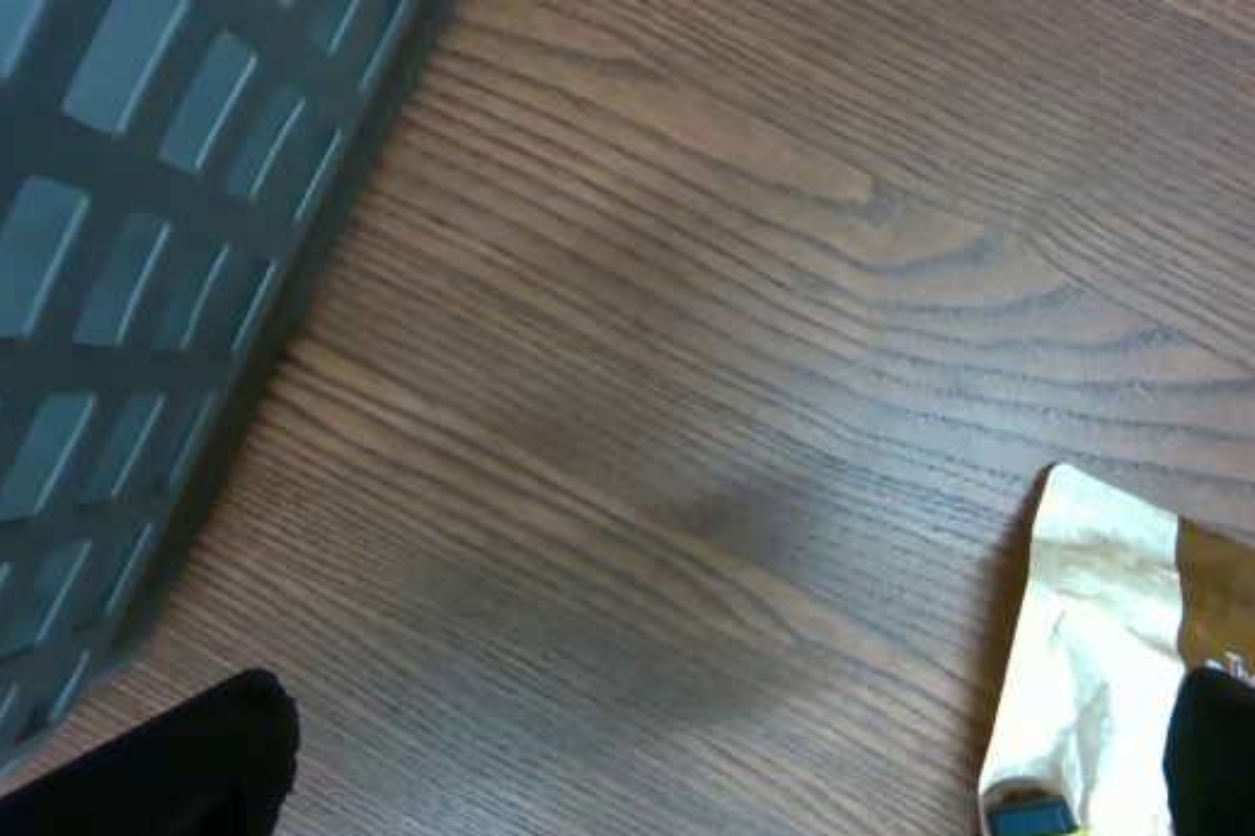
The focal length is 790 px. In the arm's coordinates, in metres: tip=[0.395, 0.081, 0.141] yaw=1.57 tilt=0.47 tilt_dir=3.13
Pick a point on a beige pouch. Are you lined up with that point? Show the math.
Beige pouch: at (1156, 602)
Going straight down, the gripper lands at: (708, 555)
Offset right in the image: about 0.130 m
Offset up in the image: about -0.010 m
Image right, in the arm's axes = (cos(yaw), sin(yaw)) = (cos(1.57), sin(1.57)) = (0.001, 1.000)
Image up, in the arm's axes = (-sin(yaw), cos(yaw)) = (-1.000, 0.001)
Move = offset right * image right + offset up * image up = 0.130 * (0.001, 1.000) + (-0.010) * (-1.000, 0.001) = (0.010, 0.130) m
New position = tip + move = (0.395, 0.081) + (0.010, 0.130) = (0.405, 0.211) m
Distance to move = sqrt(0.010^2 + 0.130^2) = 0.130 m
Lined up (within 0.02 m)? 0.130 >= 0.02, so no
